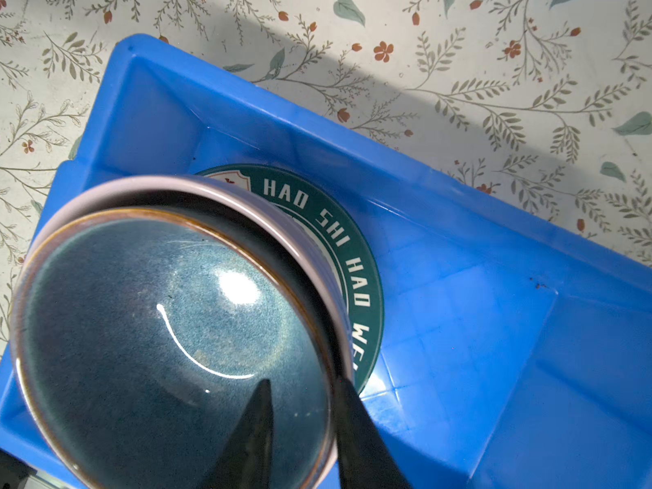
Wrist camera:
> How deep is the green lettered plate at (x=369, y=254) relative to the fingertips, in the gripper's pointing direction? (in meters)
0.106 m
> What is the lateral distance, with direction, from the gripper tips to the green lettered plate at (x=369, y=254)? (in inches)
right 1.8 in
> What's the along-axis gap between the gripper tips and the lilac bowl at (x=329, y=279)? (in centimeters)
2.6 cm
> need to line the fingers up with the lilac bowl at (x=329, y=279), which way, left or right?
right
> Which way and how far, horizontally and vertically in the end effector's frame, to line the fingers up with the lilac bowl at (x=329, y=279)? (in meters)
right 0.010 m / up 0.026 m
